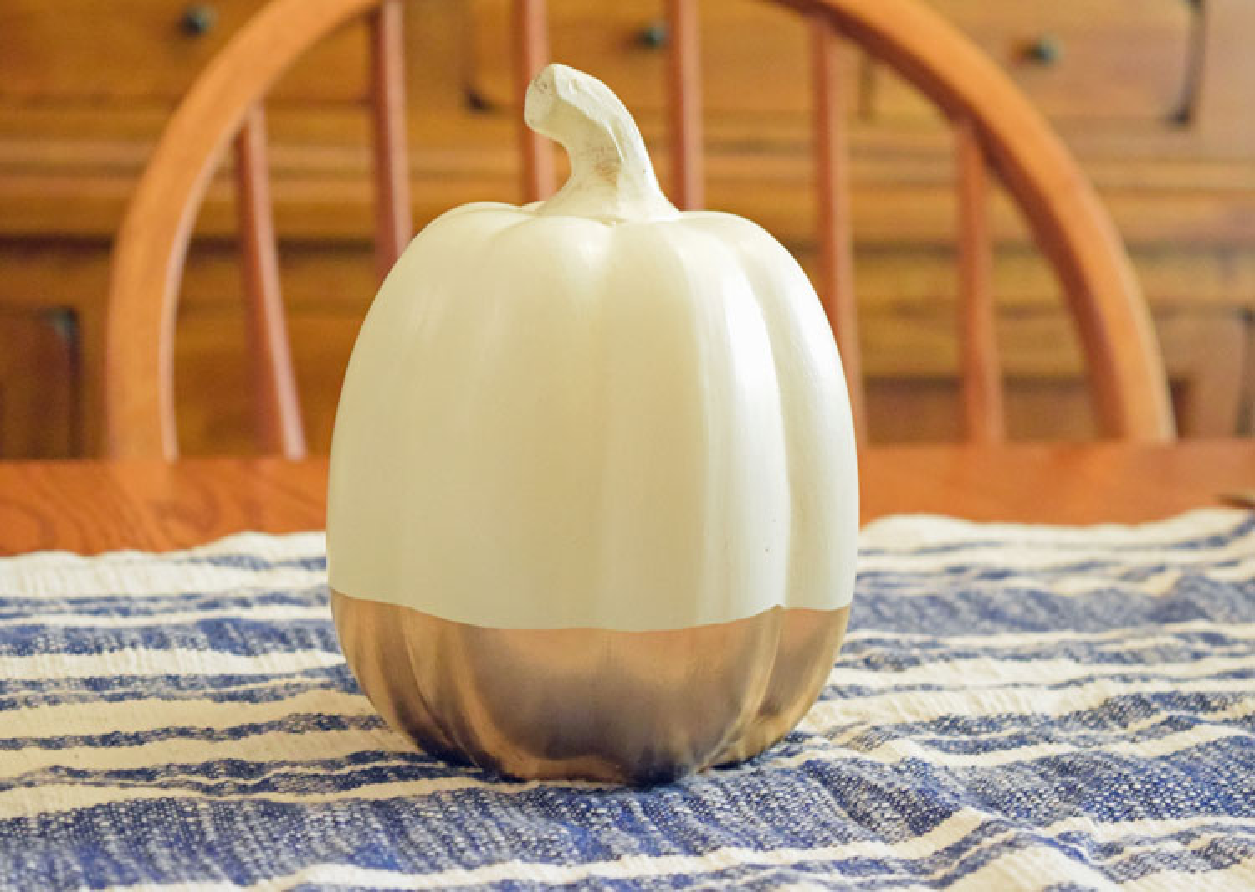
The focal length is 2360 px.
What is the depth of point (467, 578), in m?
0.65
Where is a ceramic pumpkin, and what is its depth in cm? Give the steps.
Position in the image: (594, 477)
Opposite edges: (589, 774), (594, 81)
Size in the image = √((594 - 589)² + (774 - 81)²) = 693 px
True size ≈ 19.2 cm
Distance = focal length · true size / size in the image = 2360 · 19.2 / 693 = 65.4 cm
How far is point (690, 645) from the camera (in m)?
0.65
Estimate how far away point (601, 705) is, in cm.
65.6
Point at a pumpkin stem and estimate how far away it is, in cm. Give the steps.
Position in the image: (594, 149)
Opposite edges: (544, 67), (638, 218)
Size in the image = √((638 - 544)² + (218 - 67)²) = 178 px
True size ≈ 5.1 cm
Distance = focal length · true size / size in the image = 2360 · 5.1 / 178 = 67.6 cm
